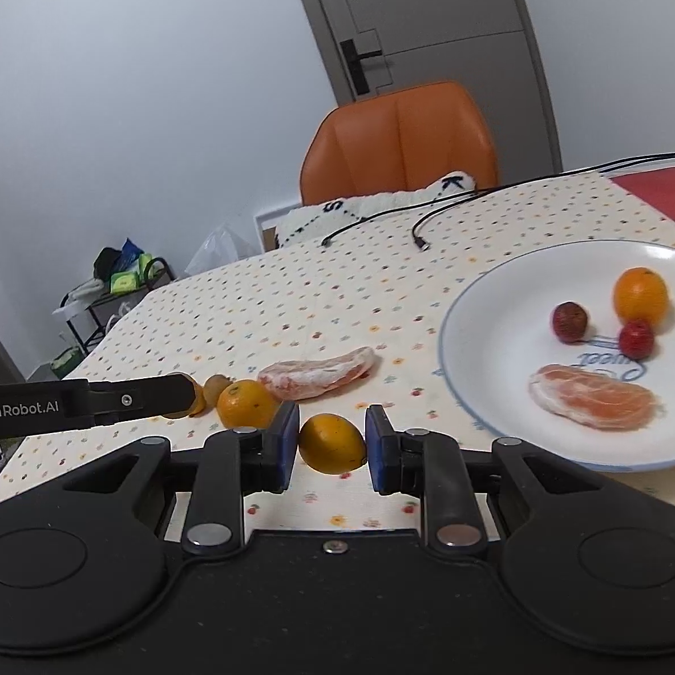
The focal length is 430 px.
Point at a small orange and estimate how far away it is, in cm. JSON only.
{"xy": [331, 443], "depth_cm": 12.0}
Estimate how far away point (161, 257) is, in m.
1.911
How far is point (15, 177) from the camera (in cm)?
174.9
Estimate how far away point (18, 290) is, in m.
2.094
